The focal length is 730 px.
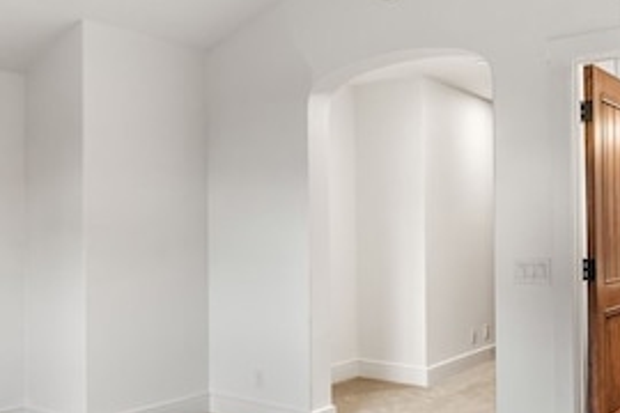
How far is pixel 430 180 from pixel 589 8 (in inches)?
110

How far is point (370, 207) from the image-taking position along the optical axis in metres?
6.62

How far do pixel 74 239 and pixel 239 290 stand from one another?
4.01 ft

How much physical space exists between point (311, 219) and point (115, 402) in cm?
170

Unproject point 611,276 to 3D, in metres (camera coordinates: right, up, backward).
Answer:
(1.56, -0.37, -4.04)

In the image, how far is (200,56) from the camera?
5150 mm

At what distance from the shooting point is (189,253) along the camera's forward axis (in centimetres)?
498

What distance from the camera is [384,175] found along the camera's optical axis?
6536 millimetres

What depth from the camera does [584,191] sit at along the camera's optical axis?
3807 mm

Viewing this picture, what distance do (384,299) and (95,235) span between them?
117 inches

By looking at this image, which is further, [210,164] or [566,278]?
[210,164]

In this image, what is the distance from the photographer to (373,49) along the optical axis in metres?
4.41

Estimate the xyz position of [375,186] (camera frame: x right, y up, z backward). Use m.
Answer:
(0.55, 0.17, -6.59)

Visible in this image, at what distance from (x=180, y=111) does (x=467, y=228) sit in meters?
3.21

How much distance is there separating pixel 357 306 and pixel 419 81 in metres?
2.03

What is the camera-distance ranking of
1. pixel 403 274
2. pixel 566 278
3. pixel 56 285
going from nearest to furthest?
pixel 566 278
pixel 56 285
pixel 403 274

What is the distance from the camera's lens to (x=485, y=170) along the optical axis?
7.36 metres

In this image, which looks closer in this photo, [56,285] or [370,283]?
[56,285]

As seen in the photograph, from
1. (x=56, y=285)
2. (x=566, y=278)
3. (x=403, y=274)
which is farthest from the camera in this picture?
(x=403, y=274)

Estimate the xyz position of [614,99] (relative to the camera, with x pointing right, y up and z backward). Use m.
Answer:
(1.59, 0.56, -4.13)

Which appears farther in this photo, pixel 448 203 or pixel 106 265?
pixel 448 203

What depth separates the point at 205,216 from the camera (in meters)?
5.13
